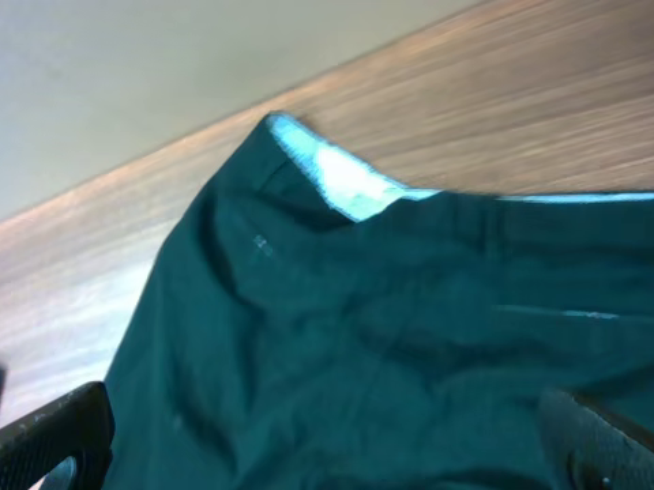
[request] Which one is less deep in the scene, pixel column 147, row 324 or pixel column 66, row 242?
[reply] pixel column 147, row 324
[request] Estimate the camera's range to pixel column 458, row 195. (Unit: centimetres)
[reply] about 34.2 cm
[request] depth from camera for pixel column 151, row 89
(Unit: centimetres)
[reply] about 41.8 cm
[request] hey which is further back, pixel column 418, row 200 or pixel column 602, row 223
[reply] pixel column 418, row 200
